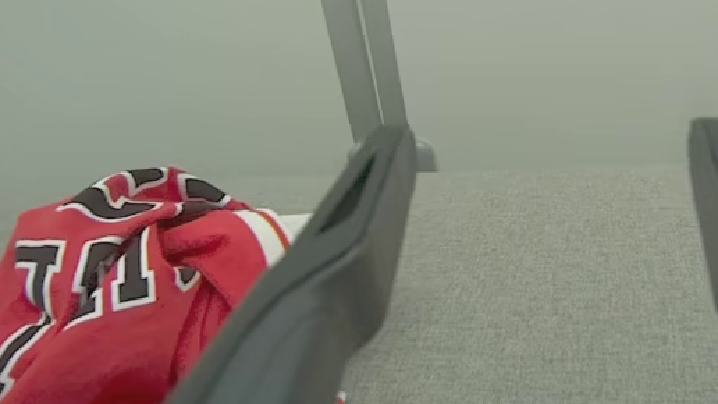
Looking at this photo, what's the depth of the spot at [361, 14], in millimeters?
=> Approx. 806 mm
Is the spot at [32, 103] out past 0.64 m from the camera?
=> Yes
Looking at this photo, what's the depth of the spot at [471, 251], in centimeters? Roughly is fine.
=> Approx. 41 cm
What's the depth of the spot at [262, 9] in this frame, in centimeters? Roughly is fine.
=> Approx. 84 cm
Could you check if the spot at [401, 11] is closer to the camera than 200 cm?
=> Yes
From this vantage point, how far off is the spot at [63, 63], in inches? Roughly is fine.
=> Approx. 38 in
